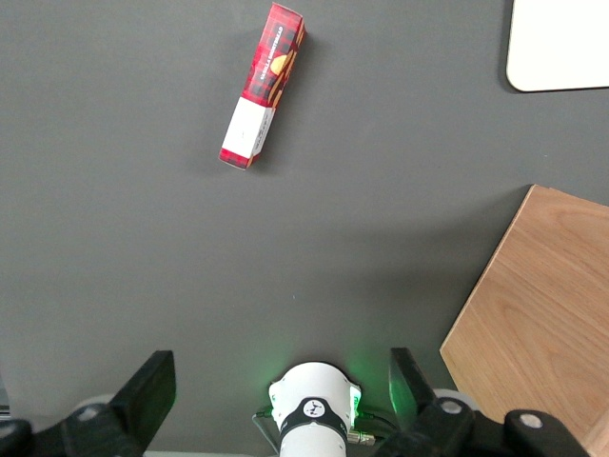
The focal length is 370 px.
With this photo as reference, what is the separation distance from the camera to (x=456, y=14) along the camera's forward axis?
53.7 centimetres

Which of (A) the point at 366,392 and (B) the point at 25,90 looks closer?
(B) the point at 25,90

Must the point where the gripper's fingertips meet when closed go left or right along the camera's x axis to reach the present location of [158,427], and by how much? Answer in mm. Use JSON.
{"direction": "left", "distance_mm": 40}

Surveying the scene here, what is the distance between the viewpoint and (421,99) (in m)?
0.575

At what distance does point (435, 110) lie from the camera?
0.580 m

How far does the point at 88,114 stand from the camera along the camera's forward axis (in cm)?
60.5

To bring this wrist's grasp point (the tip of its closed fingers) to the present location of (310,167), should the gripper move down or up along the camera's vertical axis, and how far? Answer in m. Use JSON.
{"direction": "up", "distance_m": 0.163}

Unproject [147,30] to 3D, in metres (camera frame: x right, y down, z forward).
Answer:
(-0.245, -0.310, 0.561)

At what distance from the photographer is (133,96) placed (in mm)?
593

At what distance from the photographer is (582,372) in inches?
15.81

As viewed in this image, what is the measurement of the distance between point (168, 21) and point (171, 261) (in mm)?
396

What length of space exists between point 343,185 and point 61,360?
0.687m

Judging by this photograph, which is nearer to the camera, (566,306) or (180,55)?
(566,306)

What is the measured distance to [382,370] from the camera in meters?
0.739

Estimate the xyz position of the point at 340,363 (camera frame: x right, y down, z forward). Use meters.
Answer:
(0.066, 0.260, 0.738)

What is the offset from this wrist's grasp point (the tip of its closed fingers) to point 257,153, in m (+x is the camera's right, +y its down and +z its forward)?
(-0.064, -0.175, 0.402)

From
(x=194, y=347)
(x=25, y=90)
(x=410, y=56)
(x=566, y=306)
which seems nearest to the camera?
(x=566, y=306)

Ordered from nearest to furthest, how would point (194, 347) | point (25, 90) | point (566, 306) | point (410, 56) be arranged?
point (566, 306) < point (410, 56) < point (25, 90) < point (194, 347)

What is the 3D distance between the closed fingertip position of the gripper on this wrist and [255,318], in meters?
0.569

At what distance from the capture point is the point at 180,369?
76.1 centimetres

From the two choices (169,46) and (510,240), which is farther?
(510,240)

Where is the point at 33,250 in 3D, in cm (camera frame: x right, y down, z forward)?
(-51.3, 3.3, 68.7)

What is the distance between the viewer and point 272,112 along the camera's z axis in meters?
0.557

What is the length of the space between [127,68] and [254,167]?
0.821 ft

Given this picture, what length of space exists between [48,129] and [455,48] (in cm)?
66.9

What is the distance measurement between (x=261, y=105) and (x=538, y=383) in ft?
1.639

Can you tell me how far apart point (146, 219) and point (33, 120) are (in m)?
0.238
